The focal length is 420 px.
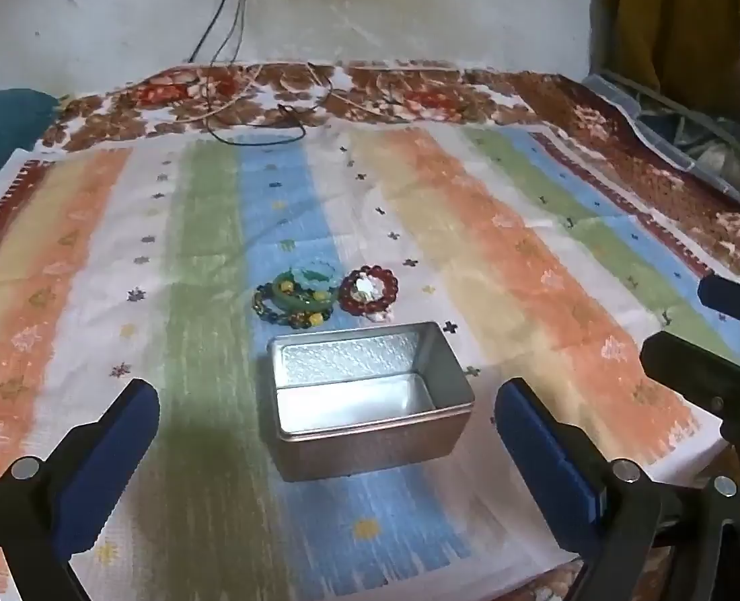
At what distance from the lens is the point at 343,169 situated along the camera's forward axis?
673 millimetres

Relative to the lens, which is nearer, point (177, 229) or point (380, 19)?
point (177, 229)

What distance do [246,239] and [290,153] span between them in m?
0.28

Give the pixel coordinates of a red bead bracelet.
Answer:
(369,291)

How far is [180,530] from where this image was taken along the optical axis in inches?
9.26

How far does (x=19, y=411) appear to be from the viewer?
0.27m

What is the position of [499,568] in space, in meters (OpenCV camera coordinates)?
(0.090, 0.178, 0.223)

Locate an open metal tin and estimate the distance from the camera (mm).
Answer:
(369, 409), 344 mm

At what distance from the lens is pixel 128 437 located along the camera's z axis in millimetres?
86

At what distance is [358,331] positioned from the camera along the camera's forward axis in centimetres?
32.6

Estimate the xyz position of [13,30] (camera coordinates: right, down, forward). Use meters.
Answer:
(-0.938, -0.711, 0.604)

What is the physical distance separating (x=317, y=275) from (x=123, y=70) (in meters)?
0.89

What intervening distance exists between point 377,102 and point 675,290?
2.518 ft

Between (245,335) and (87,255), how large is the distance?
26.5 cm

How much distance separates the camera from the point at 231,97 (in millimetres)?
872

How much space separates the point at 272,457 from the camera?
29.8 centimetres

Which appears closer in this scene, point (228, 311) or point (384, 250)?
point (228, 311)

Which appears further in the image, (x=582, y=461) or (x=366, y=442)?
(x=366, y=442)

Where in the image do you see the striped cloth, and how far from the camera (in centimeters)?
(51, 296), 38.1 centimeters

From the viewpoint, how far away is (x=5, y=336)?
32.5 centimetres
